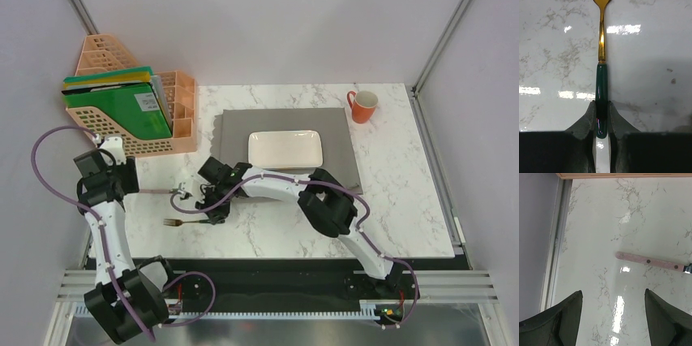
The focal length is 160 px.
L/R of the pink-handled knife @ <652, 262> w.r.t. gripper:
right
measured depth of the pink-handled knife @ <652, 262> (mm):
279
